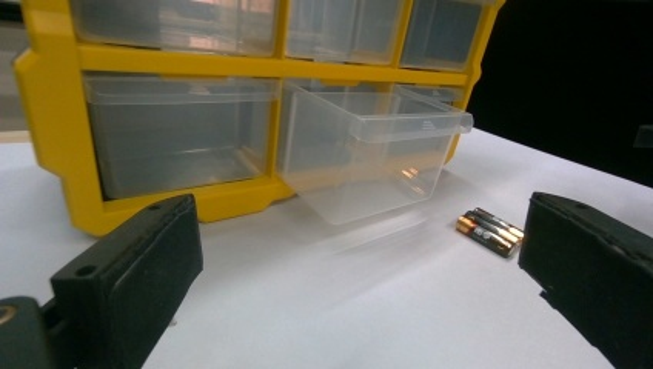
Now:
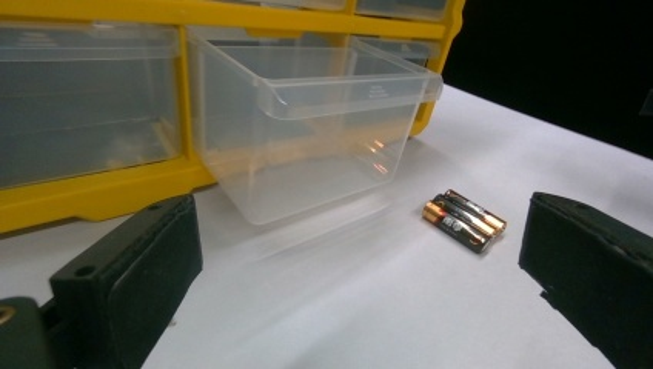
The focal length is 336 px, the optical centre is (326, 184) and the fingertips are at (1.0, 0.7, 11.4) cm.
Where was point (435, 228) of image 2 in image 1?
[467, 237]
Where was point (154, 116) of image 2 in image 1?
[237, 145]
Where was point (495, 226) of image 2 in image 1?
[518, 236]
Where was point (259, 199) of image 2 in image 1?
[338, 205]
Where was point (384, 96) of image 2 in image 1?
[432, 128]
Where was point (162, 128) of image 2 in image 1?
[245, 154]
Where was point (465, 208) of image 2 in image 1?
[492, 222]
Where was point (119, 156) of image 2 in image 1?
[218, 173]
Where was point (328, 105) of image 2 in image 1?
[395, 134]
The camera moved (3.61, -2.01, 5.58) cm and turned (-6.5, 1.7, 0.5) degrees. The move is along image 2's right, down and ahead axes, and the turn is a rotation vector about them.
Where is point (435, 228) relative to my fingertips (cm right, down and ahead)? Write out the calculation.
Same point in image 1: (467, 237)
Lens distortion: small
Corrected for the turn = (467, 237) rotated by (6.5, -1.7, -0.5) degrees = (454, 197)
Disparity in y = 197 - 228 = -31 px
Pixels from centre = 197 - 184 = 13 px
Depth = (focal length · move down - pixels from centre · move ahead) / disparity = (336 · (-2.01) - 13 · 5.58) / (-31) = (-675.36 - 72.54) / (-31) = -747.9 / (-31) = 24.1 cm
Right of the camera = (x - centre x) · depth / focal length = (435 - 326) · 24.1 / 336 = 7.8 cm
Down from the camera = (y - centre y) · depth / focal length = (228 - 184) · 24.1 / 336 = 3.2 cm
From the fingertips = (right, down, depth) - fingertips = (7.8, 3.2, 24.1) - (1.0, 0.7, 11.4) = (6.8, 2.5, 12.7) cm
Between the fingers? no
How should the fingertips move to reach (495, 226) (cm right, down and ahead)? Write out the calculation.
Same point in image 1: (518, 236)
Lens distortion: small
Corrected for the turn = (518, 236) rotated by (6.5, -1.7, -0.5) degrees = (503, 195)
Disparity in y = 195 - 226 = -31 px
Pixels from centre = 195 - 184 = 11 px
Depth = (focal length · move down - pixels from centre · move ahead) / disparity = (336 · (-2.01) - 11 · 5.58) / (-31) = (-675.36 - 61.38) / (-31) = -736.74 / (-31) = 23.8 cm
Right of the camera = (x - centre x) · depth / focal length = (495 - 326) · 23.8 / 336 = 12.0 cm
Down from the camera = (y - centre y) · depth / focal length = (226 - 184) · 23.8 / 336 = 3.0 cm
From the fingertips = (right, down, depth) - fingertips = (12.0, 3.0, 23.8) - (1.0, 0.7, 11.4) = (11.0, 2.3, 12.4) cm
Between the fingers? no
